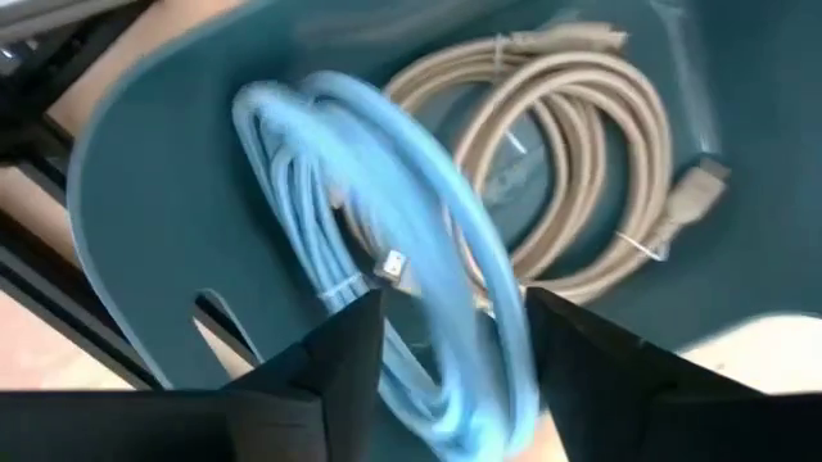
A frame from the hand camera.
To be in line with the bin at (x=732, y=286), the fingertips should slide 14 cm to the right.
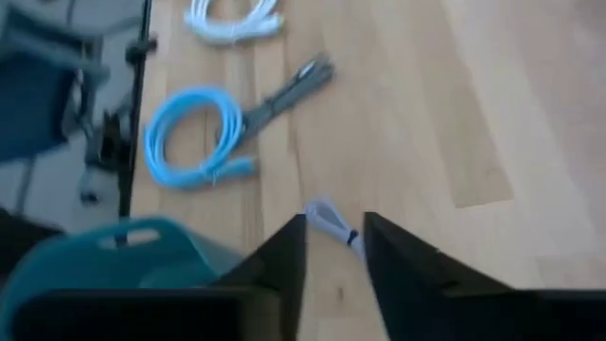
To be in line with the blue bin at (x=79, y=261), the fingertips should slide 21 cm to the left.
